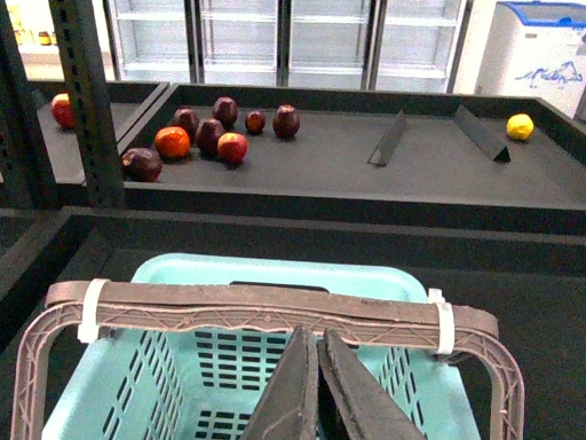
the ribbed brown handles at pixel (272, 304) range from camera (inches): 9.9
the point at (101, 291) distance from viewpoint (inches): 10.1
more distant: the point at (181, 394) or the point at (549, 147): point at (549, 147)
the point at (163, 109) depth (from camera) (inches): 52.6
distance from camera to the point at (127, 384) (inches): 15.2
